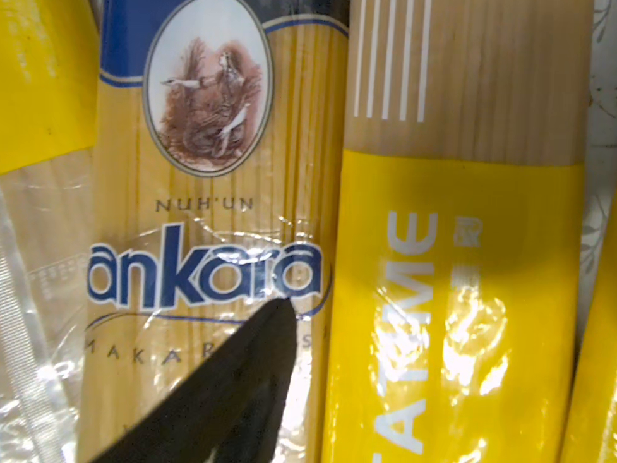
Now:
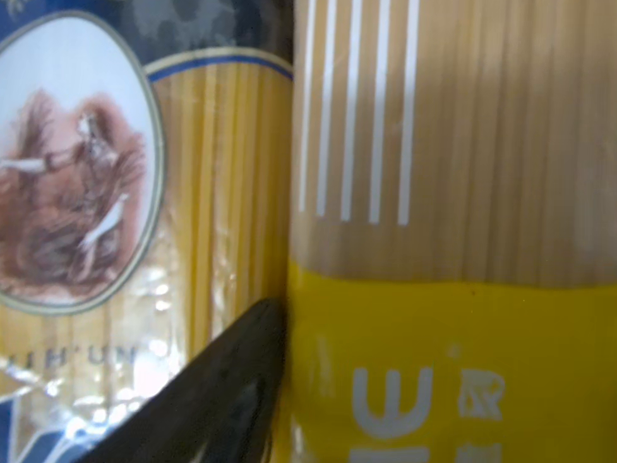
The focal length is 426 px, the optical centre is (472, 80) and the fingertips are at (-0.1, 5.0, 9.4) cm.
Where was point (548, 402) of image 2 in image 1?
[511, 236]
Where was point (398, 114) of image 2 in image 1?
[418, 54]
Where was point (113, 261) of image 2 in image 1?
[240, 144]
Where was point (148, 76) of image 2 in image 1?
[264, 30]
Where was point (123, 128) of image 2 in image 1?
[248, 62]
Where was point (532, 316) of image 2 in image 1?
[501, 181]
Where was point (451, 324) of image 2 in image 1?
[449, 185]
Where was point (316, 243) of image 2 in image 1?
[366, 134]
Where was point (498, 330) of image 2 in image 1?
[479, 189]
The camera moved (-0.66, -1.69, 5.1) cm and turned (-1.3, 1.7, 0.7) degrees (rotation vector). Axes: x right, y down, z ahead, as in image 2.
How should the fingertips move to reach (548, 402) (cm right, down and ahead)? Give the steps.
Match in image 1: (511, 236)
Lens distortion: small
Corrected for the turn = (511, 236) rotated by (1.3, -1.7, -0.7) degrees = (500, 224)
Disparity in y = 224 − 402 = -178 px
Pixels from centre = 224 − 80 = 144 px
Depth = (focal length × move down − pixels from centre × move ahead) / disparity = (426 × (-1.69) − 144 × 5.1) / (-178) = (-719.94 − 734.4) / (-178) = -1454.34 / (-178) = 8.2 cm
Right of the camera ≈ 1.5 cm
Down from the camera ≈ 5.8 cm
Offset = (right, down, depth) − fingertips = (1.5, 5.8, 8.2) − (-0.1, 5.0, 9.4) = (1.6, 0.8, -1.2) cm
Between the fingers? yes
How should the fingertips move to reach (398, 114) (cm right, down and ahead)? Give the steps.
Match in image 1: (418, 54)
Lens distortion: small, but non-square pixels can throw off triangulation
Depth by eye ≈ 8.2 cm
Right of the camera = (x − centre x) × depth / focal length = (398 − 472) × 8.2 / 426 = -1.4 cm
Down from the camera = (y − centre y) × depth / focal length = (114 − 80) × 8.2 / 426 = 0.7 cm
Offset = (right, down, depth) − fingertips = (-1.4, 0.7, 8.2) − (-0.1, 5.0, 9.4) = (-1.3, -4.3, -1.2) cm
Between the fingers? no
